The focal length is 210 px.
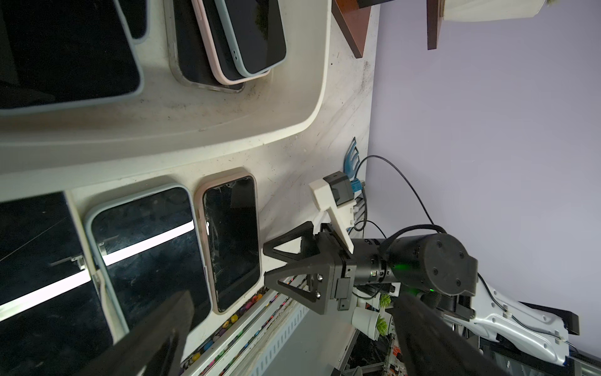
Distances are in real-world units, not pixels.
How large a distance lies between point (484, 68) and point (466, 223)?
1.251 feet

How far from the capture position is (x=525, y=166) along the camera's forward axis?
507mm

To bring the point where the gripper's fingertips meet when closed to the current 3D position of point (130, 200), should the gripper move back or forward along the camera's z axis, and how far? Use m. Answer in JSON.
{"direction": "forward", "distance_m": 0.063}

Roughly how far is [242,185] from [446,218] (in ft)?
2.138

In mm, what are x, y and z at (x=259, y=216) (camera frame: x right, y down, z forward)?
(-52, 41, 297)

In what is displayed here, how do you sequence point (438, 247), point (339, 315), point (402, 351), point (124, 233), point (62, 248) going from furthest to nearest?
point (339, 315), point (438, 247), point (124, 233), point (62, 248), point (402, 351)

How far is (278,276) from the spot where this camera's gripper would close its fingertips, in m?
0.157

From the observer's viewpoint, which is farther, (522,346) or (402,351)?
(522,346)

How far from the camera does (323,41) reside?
0.225m

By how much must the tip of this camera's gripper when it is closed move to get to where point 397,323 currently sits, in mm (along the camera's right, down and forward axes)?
(48, 11, 4)

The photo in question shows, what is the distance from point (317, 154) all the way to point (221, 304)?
283mm

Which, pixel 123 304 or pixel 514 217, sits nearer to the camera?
pixel 123 304

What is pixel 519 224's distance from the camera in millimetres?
537

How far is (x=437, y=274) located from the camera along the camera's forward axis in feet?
0.698

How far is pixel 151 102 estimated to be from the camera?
167mm

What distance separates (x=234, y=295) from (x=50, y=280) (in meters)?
0.174

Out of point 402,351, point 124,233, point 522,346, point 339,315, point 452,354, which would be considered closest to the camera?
point 452,354

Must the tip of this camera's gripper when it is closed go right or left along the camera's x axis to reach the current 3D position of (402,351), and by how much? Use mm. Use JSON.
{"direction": "right", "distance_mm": 48}

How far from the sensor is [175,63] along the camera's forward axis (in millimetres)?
169

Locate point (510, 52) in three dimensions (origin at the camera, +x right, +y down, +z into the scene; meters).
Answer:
(0.488, -0.282, 0.478)

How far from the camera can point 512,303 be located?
1.029ft

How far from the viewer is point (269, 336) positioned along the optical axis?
1.195ft

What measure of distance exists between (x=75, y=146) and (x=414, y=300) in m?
0.177

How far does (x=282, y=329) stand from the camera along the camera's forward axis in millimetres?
393

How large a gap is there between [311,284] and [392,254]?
0.356ft

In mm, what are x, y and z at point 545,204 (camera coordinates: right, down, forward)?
(596, 43, 502)

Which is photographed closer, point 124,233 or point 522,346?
point 124,233
